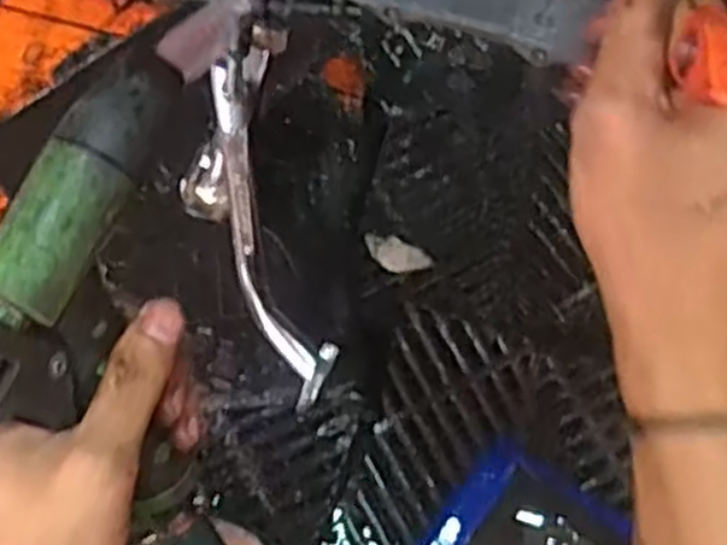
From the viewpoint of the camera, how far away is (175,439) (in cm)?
33.9

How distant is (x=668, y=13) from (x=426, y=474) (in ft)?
1.134

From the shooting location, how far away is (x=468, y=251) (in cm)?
62.3

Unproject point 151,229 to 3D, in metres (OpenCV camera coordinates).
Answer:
(-0.140, -0.028, 0.619)

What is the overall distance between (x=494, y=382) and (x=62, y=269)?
33.7 centimetres

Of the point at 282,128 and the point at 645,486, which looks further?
the point at 282,128

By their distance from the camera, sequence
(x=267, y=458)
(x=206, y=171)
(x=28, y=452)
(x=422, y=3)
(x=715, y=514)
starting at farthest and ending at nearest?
(x=206, y=171), (x=267, y=458), (x=422, y=3), (x=28, y=452), (x=715, y=514)

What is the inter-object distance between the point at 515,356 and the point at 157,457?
28.9 centimetres

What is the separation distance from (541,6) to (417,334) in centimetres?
23.4

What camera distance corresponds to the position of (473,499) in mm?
508

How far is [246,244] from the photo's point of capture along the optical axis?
0.551 metres

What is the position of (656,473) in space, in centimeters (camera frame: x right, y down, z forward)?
(8.7, 5.9, 27.7)

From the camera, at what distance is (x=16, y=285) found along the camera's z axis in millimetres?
279

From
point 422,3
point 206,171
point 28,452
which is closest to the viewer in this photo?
point 28,452

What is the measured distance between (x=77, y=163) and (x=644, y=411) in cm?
18.8

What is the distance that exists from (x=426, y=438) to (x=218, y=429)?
0.126 metres

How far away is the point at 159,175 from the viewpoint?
622 mm

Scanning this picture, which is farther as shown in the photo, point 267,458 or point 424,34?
point 424,34

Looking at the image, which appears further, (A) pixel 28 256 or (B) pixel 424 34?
(B) pixel 424 34

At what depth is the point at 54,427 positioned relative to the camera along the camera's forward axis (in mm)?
301

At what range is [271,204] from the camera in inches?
24.34

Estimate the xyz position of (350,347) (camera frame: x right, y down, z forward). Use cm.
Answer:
(-0.8, 4.7, 58.2)

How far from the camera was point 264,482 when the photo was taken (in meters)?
0.552
